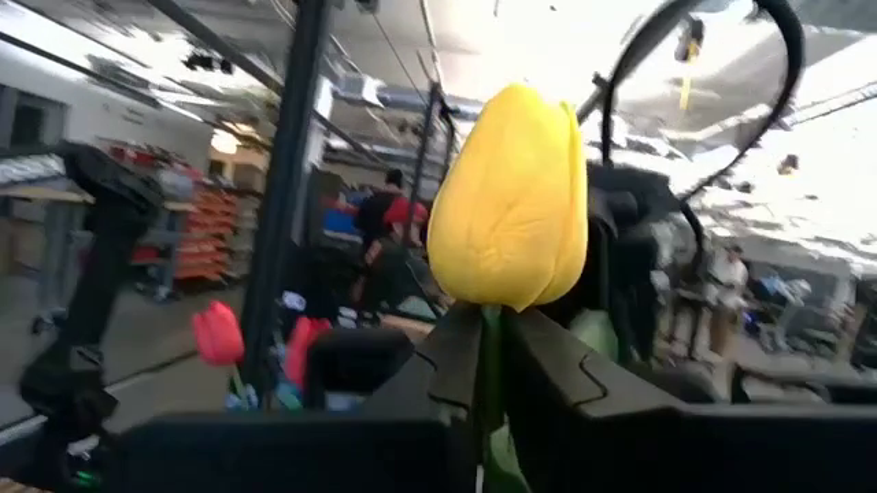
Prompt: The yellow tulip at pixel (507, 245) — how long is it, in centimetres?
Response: 4.6 centimetres

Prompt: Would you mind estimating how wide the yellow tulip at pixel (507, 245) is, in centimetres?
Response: 3.0 centimetres

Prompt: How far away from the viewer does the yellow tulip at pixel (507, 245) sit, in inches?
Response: 3.5 inches

